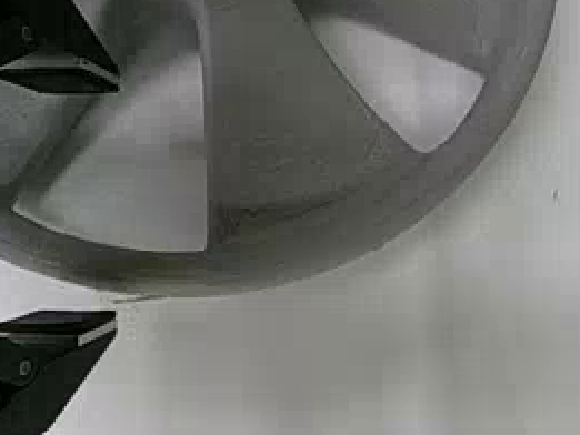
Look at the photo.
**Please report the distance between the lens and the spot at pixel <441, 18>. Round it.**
I'd estimate 8 in.

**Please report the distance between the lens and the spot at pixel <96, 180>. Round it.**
I'd estimate 8 in.

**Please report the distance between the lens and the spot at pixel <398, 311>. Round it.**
I'd estimate 8 in.

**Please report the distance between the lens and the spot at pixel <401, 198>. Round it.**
I'd estimate 7 in.

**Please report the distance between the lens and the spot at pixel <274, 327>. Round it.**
I'd estimate 8 in.

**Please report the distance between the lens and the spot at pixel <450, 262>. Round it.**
I'd estimate 8 in.

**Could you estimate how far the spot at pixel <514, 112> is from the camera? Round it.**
7 in, roughly.

